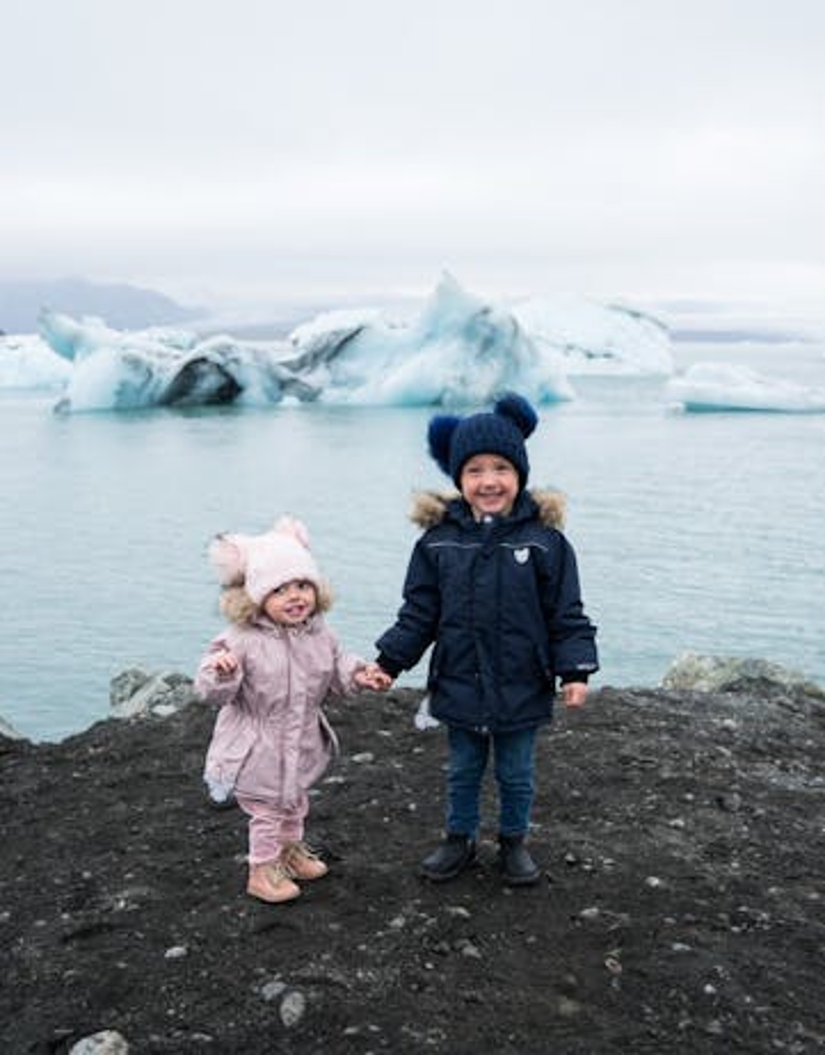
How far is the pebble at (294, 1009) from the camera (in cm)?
282.0
